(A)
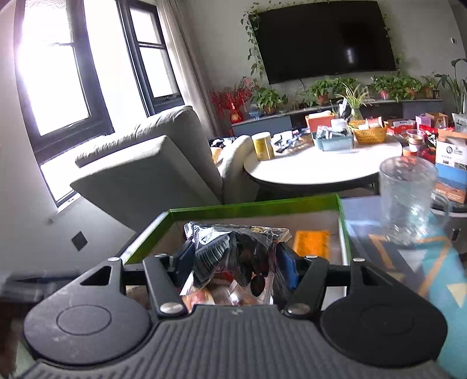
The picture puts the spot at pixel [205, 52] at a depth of 7.4 ft.
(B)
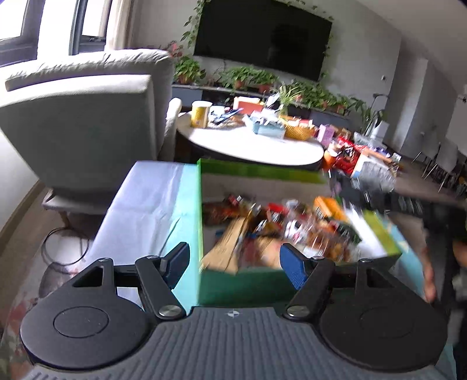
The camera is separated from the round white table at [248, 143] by 2.9 ft.
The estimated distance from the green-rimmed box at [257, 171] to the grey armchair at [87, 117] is 1.5 ft.
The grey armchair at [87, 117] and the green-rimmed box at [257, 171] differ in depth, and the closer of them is the green-rimmed box.
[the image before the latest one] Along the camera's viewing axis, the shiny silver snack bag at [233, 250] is 0.4 ft out.
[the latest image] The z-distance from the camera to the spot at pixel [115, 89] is 1.3 ft.
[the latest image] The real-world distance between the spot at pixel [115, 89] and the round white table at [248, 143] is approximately 2.0 ft.
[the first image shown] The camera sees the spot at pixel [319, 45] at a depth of 6.1 ft.
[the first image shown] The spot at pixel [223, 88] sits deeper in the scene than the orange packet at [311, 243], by 7.2 ft.
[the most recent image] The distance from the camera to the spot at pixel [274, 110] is 4.2 ft.
